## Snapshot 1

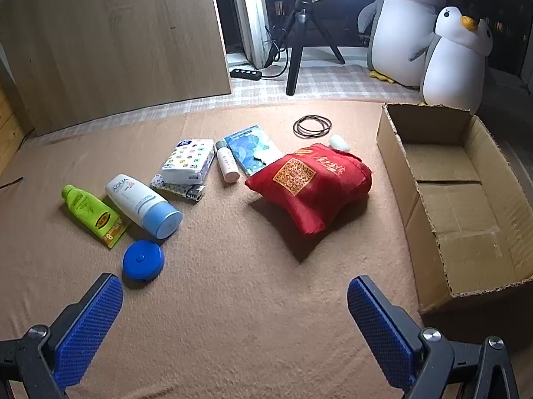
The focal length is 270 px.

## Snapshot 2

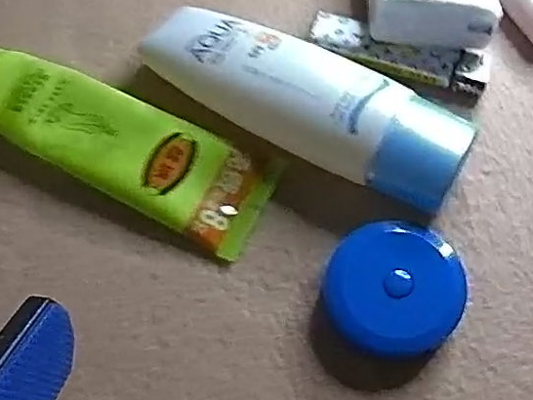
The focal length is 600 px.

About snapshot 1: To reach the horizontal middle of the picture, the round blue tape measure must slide right.
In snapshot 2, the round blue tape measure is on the right.
